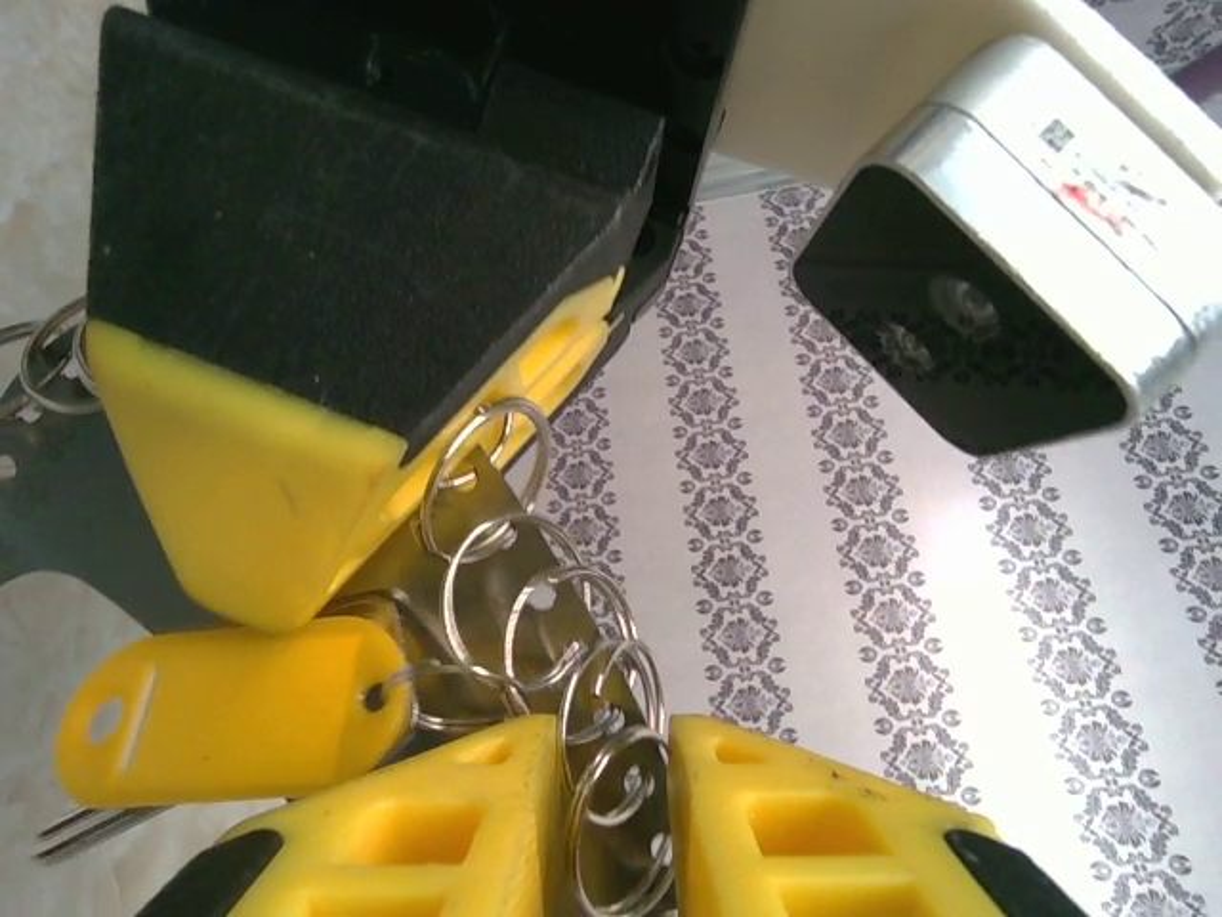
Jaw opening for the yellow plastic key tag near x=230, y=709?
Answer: 2.1 cm
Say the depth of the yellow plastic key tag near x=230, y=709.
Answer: 8.9 cm
